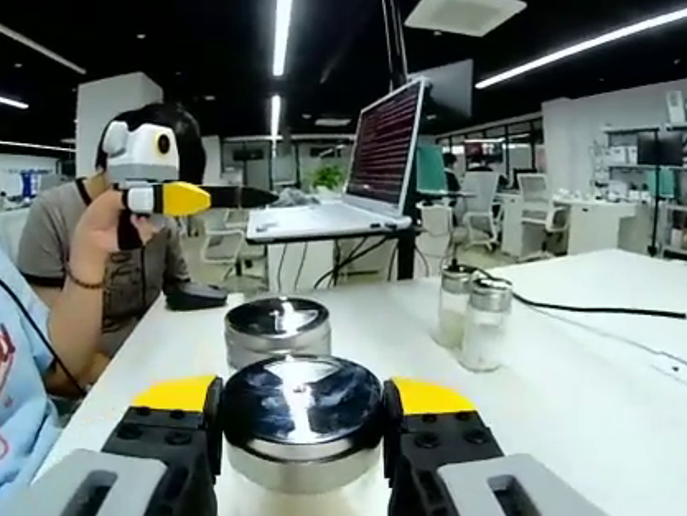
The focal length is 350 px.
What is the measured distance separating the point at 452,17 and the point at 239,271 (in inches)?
115.66

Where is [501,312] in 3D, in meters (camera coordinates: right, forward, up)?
(0.152, 0.308, -0.054)

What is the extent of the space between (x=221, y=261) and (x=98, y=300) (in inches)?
85.62

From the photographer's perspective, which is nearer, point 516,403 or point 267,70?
point 516,403

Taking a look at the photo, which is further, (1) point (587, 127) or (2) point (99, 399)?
(1) point (587, 127)

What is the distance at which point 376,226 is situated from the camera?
0.536 m

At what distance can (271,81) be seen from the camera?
14.822ft

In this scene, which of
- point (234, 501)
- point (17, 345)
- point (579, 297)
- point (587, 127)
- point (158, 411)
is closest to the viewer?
point (158, 411)

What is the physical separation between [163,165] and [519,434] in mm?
435

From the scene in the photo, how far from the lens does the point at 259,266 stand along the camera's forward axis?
2.773m

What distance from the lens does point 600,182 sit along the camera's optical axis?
3914 millimetres

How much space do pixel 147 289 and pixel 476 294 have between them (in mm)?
599

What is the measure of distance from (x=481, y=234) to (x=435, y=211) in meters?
0.783

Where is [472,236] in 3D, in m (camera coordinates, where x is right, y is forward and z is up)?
(0.984, 2.530, 0.146)

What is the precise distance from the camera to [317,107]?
191.28 inches

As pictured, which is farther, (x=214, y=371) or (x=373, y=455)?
(x=214, y=371)

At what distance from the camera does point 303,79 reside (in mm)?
4564

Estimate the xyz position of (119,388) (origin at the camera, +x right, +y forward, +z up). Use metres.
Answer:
(-0.209, 0.267, -0.132)

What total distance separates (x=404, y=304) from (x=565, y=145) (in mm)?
5251

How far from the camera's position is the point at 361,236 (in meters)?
0.538

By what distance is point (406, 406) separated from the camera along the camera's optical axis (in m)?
0.090

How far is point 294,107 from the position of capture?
481.7 centimetres

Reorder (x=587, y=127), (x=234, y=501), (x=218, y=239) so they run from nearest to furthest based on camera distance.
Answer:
(x=234, y=501)
(x=218, y=239)
(x=587, y=127)
